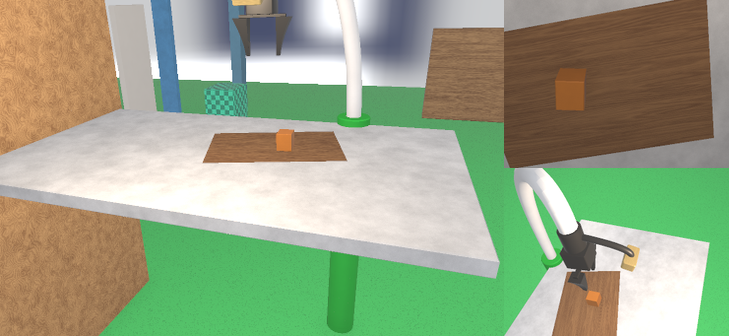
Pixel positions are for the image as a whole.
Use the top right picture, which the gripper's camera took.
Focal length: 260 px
nearest pick (the block at pixel (x=571, y=89), point (x=659, y=116))	The block at pixel (x=571, y=89)
true distance the block at pixel (x=571, y=89) to point (x=635, y=22)	11 cm
range point (x=575, y=40) to point (x=508, y=95)	12 cm
camera-nearest of point (x=610, y=33) and point (x=505, y=145)	Point (x=610, y=33)
point (x=575, y=40) depth	32 cm
